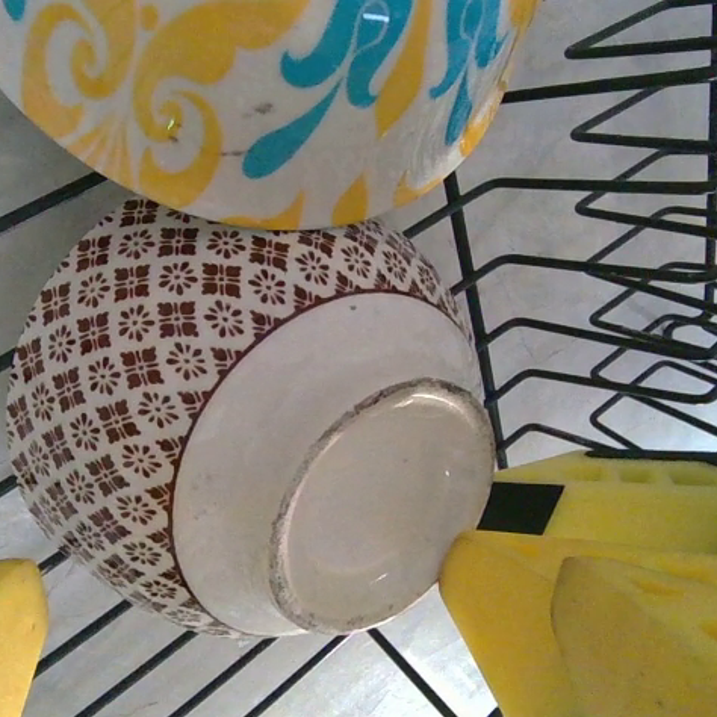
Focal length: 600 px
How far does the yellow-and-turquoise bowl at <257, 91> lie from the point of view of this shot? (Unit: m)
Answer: 0.084 m
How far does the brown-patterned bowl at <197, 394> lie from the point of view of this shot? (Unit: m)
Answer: 0.094 m
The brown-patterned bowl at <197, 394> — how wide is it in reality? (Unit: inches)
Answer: 3.7 in
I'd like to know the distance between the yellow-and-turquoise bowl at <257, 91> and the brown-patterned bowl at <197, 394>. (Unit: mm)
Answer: 45 mm
